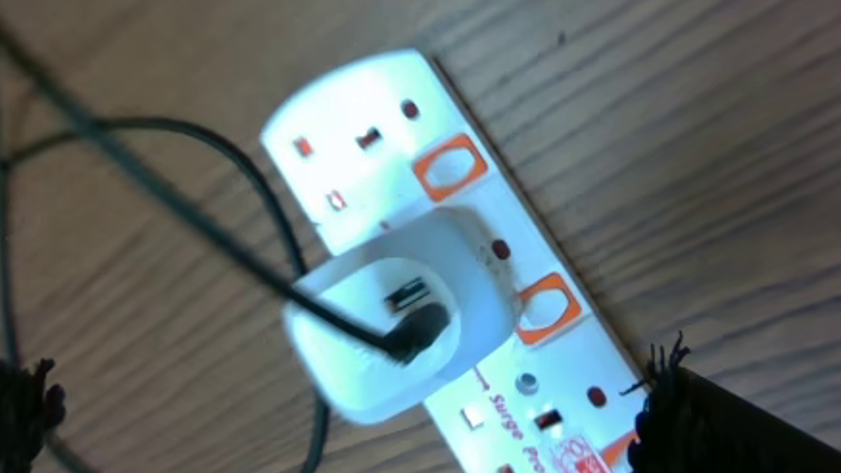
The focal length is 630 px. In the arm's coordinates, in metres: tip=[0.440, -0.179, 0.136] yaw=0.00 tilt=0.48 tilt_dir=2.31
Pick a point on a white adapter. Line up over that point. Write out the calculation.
White adapter: pixel (415, 268)
Where the gripper would land: (447, 270)
Error right in the image ≈ -0.009 m
Error up in the image ≈ 0.000 m
Image right, in the arm's axes = (cos(yaw), sin(yaw)) = (cos(0.00), sin(0.00)) = (1.000, 0.000)
Image up, in the arm's axes = (-sin(yaw), cos(yaw)) = (0.000, 1.000)
Move = error right × image right + error up × image up = -0.009 × (1.000, 0.000) + 0.000 × (0.000, 1.000) = (-0.009, 0.000) m
Target = tip + move = (0.440, -0.179) + (-0.009, 0.000) = (0.431, -0.179) m
Length of the move = √((-0.009)² + 0.000²) = 0.009 m
Lined up already (within 0.02 m)? 0.009 < 0.02, so yes
